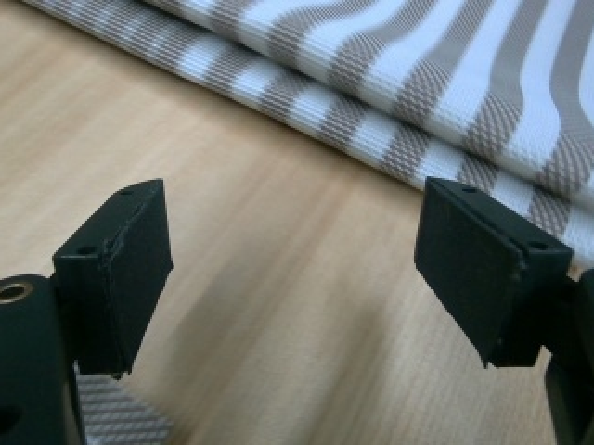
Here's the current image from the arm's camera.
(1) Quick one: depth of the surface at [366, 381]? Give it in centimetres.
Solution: about 11.9 centimetres
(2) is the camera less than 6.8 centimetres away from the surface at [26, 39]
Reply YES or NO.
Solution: NO
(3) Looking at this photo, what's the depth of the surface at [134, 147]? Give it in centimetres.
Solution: about 14.7 centimetres
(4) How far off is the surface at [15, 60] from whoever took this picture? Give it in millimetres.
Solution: about 160 millimetres
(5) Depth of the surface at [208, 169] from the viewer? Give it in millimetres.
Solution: about 147 millimetres
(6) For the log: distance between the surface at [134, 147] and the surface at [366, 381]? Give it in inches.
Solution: about 4.5 inches
